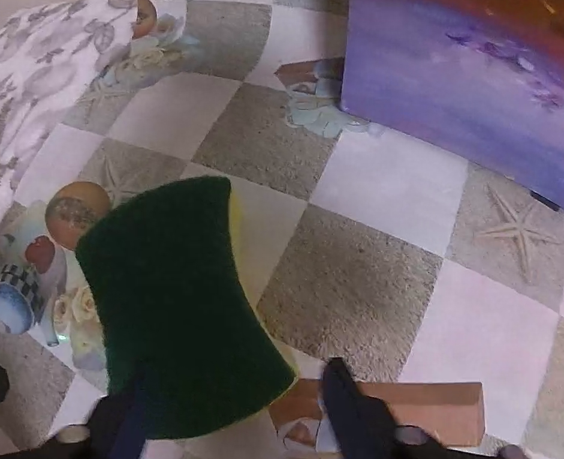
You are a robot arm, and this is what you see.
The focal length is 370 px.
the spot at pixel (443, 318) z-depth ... 5.6 inches
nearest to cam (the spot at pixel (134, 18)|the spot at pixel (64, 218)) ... the spot at pixel (64, 218)
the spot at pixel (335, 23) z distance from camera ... 7.6 inches
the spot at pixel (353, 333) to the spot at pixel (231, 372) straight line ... 2.1 inches
